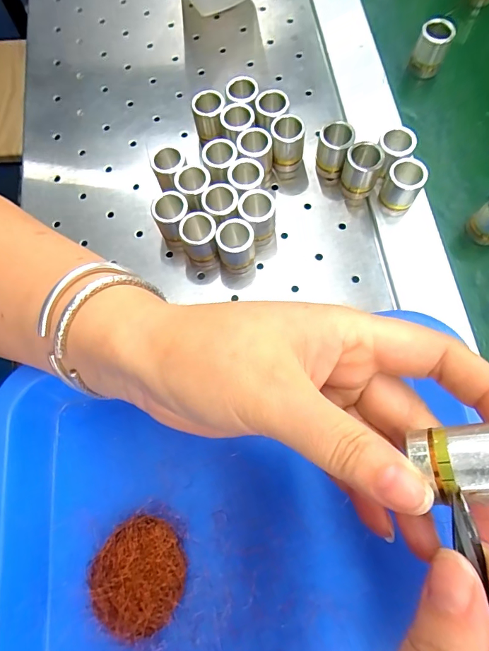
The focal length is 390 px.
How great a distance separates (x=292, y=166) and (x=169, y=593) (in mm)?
270

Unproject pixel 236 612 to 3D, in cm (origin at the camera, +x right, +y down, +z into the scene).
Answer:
(-0.4, 14.7, 20.1)

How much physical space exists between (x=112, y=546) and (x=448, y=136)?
1.137ft

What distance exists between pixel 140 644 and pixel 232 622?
1.82 inches

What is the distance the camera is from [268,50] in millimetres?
319

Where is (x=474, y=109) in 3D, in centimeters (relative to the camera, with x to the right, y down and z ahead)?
(17.3, -16.2, 29.6)

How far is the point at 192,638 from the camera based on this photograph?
0.650 feet

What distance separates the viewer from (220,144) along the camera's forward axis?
25.9 cm

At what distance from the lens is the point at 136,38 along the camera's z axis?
33.4 centimetres

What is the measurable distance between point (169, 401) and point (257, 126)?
0.662ft

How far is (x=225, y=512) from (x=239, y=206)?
7.02 inches

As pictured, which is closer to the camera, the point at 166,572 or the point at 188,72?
the point at 166,572

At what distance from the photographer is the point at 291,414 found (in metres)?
0.123

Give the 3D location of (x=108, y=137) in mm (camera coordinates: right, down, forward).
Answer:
(-106, -147, 308)

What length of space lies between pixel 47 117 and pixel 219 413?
306 millimetres

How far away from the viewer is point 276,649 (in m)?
0.193

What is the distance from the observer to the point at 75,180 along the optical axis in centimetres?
30.5

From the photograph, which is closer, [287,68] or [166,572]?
[166,572]

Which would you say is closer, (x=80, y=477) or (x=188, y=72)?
(x=80, y=477)

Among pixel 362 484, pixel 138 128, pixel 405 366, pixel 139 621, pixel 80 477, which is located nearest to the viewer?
pixel 362 484

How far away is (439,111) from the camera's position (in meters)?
0.297

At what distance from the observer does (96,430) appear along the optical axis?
0.238 metres

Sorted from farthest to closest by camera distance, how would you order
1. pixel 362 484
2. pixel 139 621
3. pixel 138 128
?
pixel 138 128, pixel 139 621, pixel 362 484
